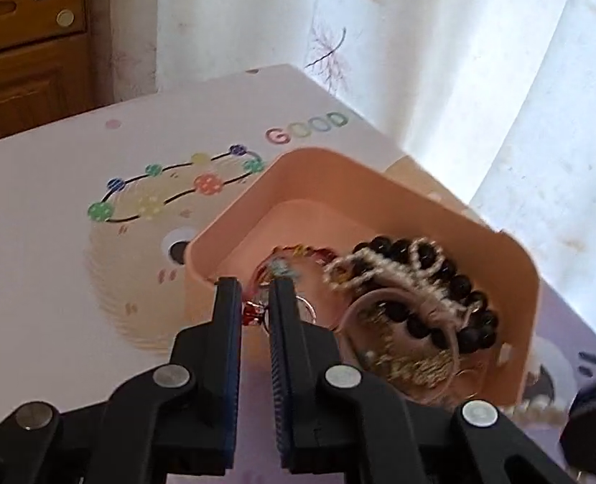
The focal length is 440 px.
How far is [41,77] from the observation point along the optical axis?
0.64 m

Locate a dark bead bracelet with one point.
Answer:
(460, 285)

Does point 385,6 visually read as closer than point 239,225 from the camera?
No

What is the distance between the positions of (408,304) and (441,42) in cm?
21.6

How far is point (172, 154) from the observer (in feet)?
1.02

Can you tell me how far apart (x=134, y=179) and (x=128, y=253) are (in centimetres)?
6.4

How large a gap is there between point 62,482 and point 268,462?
0.479ft

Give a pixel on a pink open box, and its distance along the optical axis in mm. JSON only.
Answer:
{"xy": [401, 197], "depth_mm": 269}

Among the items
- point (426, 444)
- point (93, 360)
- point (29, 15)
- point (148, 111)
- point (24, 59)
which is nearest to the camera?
point (426, 444)

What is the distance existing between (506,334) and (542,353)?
5.4cm

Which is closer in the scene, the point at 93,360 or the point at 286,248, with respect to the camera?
the point at 93,360

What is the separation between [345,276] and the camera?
258mm

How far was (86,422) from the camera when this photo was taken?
0.238 feet

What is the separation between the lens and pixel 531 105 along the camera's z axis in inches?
9.89

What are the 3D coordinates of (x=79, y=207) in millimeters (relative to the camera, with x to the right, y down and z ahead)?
(-142, -20, 263)

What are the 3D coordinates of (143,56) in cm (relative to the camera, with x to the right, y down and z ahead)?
(-20.5, -24.6, 52.7)

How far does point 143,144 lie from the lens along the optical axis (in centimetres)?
31.2

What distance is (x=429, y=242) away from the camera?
276mm

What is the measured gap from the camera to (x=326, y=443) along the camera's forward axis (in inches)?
2.78
